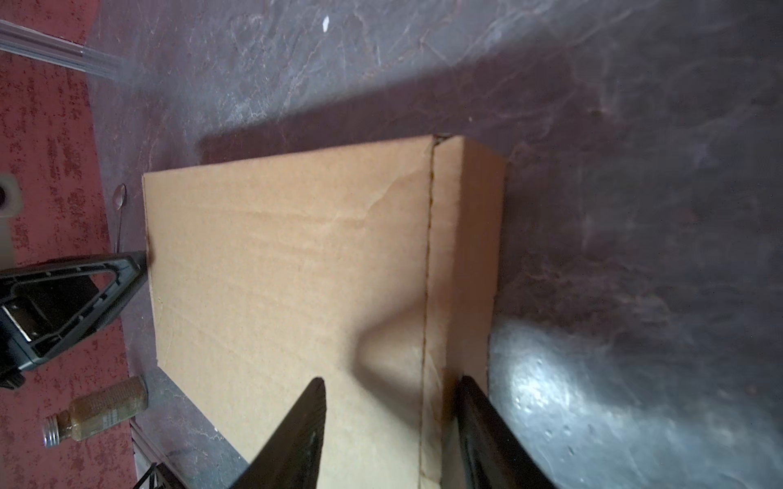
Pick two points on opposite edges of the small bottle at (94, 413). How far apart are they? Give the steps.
Actual size ≈ 6.1 cm
Opposite edges: (86, 395), (103, 431)
Size in pixels = √((103 − 86)² + (431 − 395)²) = 40 px
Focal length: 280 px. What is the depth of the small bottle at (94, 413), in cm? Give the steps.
Depth = focal length × actual size / size in pixels = 280 × 6.1 / 40 = 42.7 cm
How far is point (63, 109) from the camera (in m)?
0.562
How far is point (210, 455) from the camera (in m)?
0.340
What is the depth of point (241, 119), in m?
0.231
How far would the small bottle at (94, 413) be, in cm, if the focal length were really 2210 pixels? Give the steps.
Depth = focal length × actual size / size in pixels = 2210 × 6.1 / 40 = 337.0 cm
